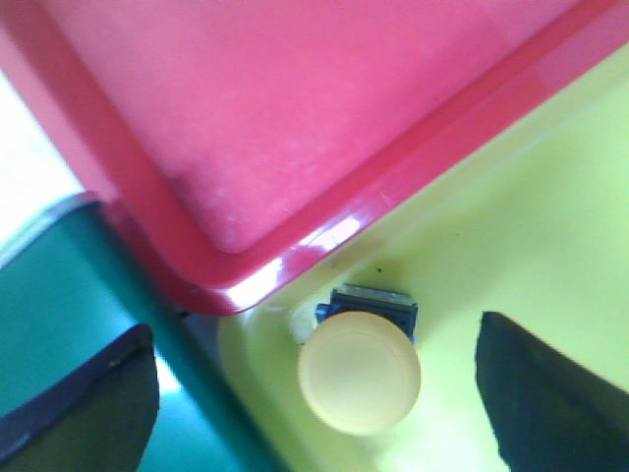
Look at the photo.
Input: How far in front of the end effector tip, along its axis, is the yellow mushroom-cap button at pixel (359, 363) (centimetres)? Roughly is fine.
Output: Around 3 centimetres to go.
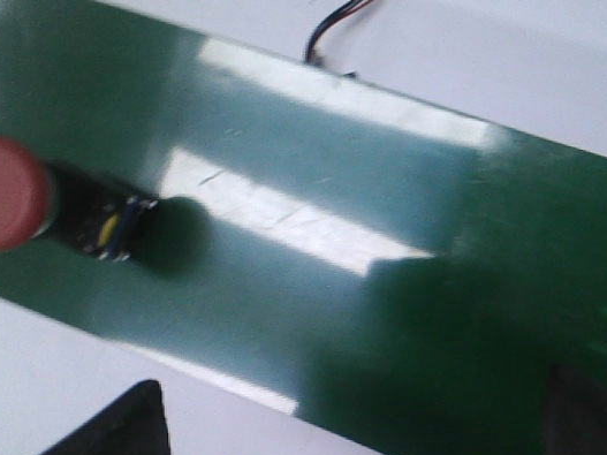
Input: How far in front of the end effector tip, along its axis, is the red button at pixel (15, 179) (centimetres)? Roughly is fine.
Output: Around 8 centimetres to go.
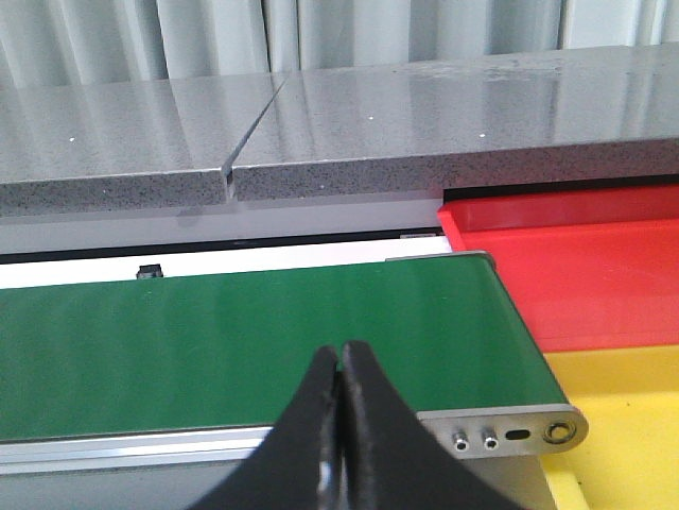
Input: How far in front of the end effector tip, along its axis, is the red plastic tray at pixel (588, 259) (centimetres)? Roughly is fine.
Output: Around 36 centimetres to go.
